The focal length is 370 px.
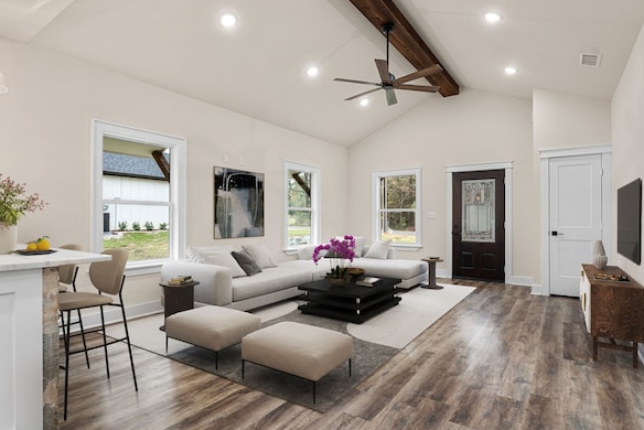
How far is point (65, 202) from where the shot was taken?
386 centimetres

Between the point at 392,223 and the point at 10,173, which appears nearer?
the point at 10,173

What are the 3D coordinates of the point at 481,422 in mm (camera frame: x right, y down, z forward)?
(946, 1234, 2134)

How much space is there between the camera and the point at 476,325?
4.07 meters

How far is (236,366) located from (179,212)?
8.82 feet

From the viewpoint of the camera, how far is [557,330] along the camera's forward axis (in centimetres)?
390

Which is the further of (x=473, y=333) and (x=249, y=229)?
(x=249, y=229)

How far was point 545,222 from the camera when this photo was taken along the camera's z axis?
218 inches

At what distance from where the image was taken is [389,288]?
15.5 ft

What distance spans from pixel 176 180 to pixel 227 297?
1.81 m

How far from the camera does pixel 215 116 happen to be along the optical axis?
18.1 feet

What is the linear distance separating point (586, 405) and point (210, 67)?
4970 millimetres

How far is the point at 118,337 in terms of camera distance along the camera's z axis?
11.9ft

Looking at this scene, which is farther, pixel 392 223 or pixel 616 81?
pixel 392 223

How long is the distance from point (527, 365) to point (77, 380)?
3.49m

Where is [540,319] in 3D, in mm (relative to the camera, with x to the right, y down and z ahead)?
(2629, 1252, 4331)

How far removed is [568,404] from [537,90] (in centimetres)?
478

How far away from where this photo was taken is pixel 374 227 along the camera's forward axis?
26.9 ft

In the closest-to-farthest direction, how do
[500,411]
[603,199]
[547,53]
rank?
[500,411] → [547,53] → [603,199]

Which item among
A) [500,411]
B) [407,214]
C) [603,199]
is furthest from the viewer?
[407,214]

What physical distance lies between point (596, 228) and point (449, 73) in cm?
337

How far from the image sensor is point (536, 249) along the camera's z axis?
597 centimetres

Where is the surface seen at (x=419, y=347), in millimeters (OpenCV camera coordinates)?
(916, 1247, 3401)
